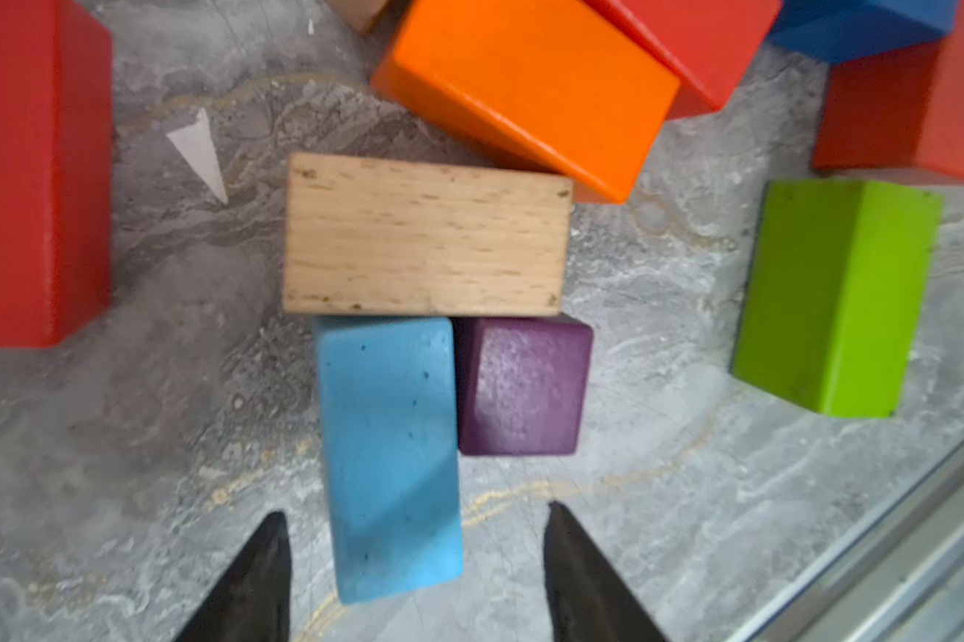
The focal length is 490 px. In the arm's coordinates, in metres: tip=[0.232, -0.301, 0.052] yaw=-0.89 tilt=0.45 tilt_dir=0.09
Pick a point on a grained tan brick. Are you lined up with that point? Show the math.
Grained tan brick: pixel (427, 236)
Where the gripper would land: (406, 500)
Offset right in the image ≈ 0.004 m
Offset up in the image ≈ 0.052 m
Image right, in the arm's axes = (cos(yaw), sin(yaw)) = (cos(-0.89), sin(-0.89)) = (0.629, -0.777)
Image up, in the arm's axes = (-sin(yaw), cos(yaw)) = (0.777, 0.629)
Move = offset right × image right + offset up × image up = 0.004 × (0.629, -0.777) + 0.052 × (0.777, 0.629) = (0.043, 0.030) m
Target = tip + move = (0.232, -0.301) + (0.043, 0.030) = (0.275, -0.271) m
Length of the move = √(0.043² + 0.030²) = 0.052 m
Lined up (within 0.02 m)? 0.052 ≥ 0.02, so no
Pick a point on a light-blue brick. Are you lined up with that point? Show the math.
Light-blue brick: pixel (387, 453)
Where the gripper would land: (406, 500)
Offset right in the image ≈ -0.004 m
Offset up in the image ≈ 0.011 m
Image right, in the arm's axes = (cos(yaw), sin(yaw)) = (cos(-0.89), sin(-0.89)) = (0.629, -0.777)
Image up, in the arm's axes = (-sin(yaw), cos(yaw)) = (0.777, 0.629)
Move = offset right × image right + offset up × image up = -0.004 × (0.629, -0.777) + 0.011 × (0.777, 0.629) = (0.006, 0.010) m
Target = tip + move = (0.232, -0.301) + (0.006, 0.010) = (0.238, -0.291) m
Length of the move = √(0.006² + 0.010²) = 0.012 m
Lined up (within 0.02 m)? 0.012 < 0.02, so yes
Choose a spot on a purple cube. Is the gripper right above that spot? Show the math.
Purple cube: pixel (520, 385)
Where the gripper would land: (406, 500)
Offset right in the image ≈ 0.025 m
Offset up in the image ≈ 0.022 m
Image right, in the arm's axes = (cos(yaw), sin(yaw)) = (cos(-0.89), sin(-0.89)) = (0.629, -0.777)
Image up, in the arm's axes = (-sin(yaw), cos(yaw)) = (0.777, 0.629)
Move = offset right × image right + offset up × image up = 0.025 × (0.629, -0.777) + 0.022 × (0.777, 0.629) = (0.033, -0.006) m
Target = tip + move = (0.232, -0.301) + (0.033, -0.006) = (0.265, -0.307) m
Length of the move = √(0.033² + (-0.006)²) = 0.034 m
Lined up (within 0.02 m)? 0.034 ≥ 0.02, so no
